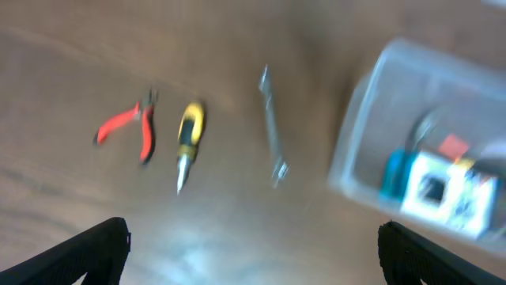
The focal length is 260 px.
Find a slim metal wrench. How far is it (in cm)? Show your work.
Position in the image: (273, 138)
Edge pixels: (265, 66), (281, 179)
Size in pixels = √((281 - 265)² + (179 - 66)²) = 114 px
Real size ≈ 17.6 cm
Distance = focal length × real size / size in pixels = 260 × 17.6 / 114 = 40.1 cm
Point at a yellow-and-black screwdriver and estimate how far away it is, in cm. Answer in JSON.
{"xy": [188, 131], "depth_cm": 35.1}
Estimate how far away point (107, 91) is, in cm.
38.0
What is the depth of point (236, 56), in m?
0.400
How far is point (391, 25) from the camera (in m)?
0.422
